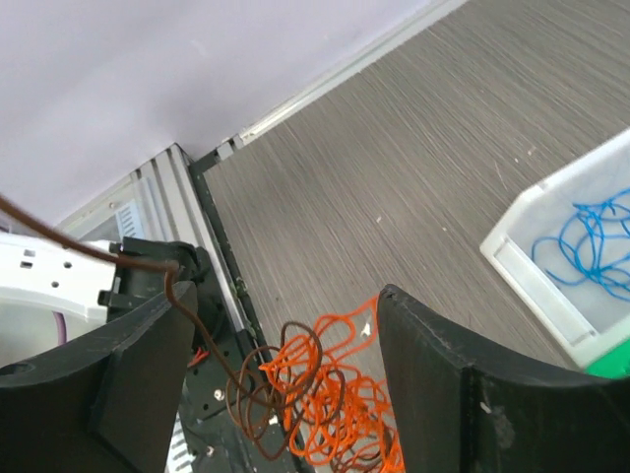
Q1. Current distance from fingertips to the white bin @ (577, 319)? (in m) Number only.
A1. 0.265

